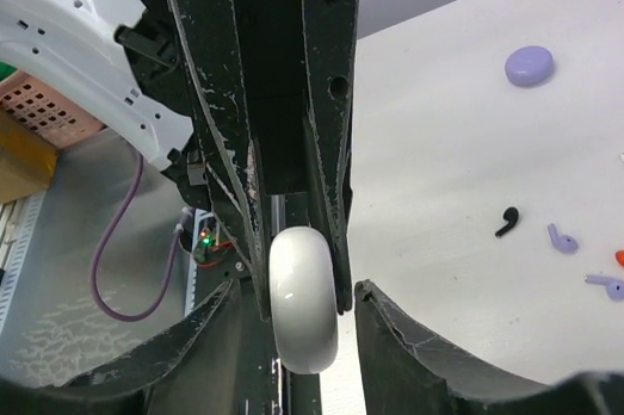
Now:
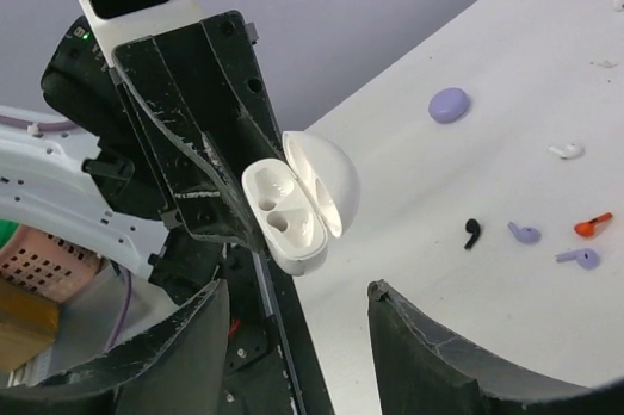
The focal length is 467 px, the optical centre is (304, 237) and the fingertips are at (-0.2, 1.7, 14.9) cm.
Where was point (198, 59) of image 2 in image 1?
[283, 5]
